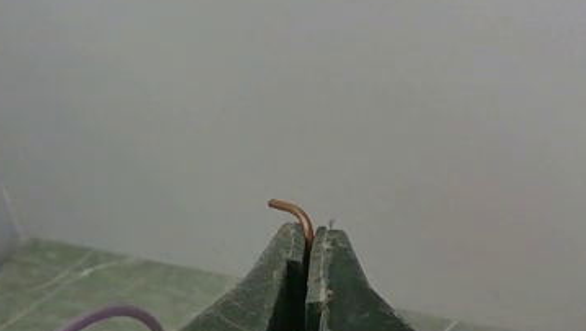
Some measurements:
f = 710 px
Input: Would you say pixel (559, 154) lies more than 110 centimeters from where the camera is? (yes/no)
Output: No.
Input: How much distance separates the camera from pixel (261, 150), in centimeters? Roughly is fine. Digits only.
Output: 78
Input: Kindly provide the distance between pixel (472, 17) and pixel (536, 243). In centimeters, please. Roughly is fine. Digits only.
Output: 24
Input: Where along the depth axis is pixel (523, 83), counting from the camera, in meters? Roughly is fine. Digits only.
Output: 0.60
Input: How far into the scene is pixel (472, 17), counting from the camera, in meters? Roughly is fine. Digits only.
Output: 0.59
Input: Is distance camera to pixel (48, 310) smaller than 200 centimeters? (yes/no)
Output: Yes.
